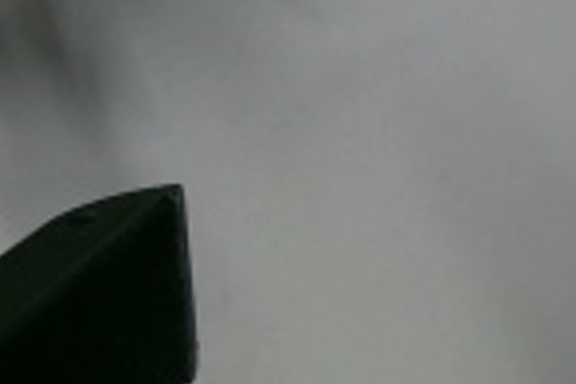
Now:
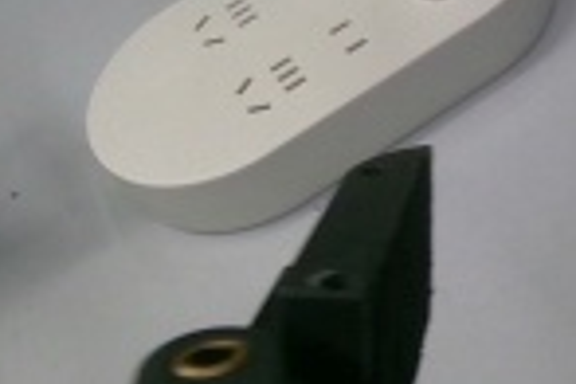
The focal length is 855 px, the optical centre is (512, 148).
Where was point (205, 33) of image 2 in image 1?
out of view
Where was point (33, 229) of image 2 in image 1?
out of view
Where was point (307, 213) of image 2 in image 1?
out of view
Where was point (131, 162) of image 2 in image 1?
out of view
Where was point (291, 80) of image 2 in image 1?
out of view
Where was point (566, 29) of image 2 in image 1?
out of view
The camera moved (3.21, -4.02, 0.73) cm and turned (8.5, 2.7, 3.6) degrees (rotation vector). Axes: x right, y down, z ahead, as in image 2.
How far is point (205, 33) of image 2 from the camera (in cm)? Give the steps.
Match in image 1: out of view, so can't triangulate
Depth by eye ~ 31.5 cm
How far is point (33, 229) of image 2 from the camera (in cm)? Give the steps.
Match in image 1: out of view, so can't triangulate
Depth by eye ~ 31.7 cm
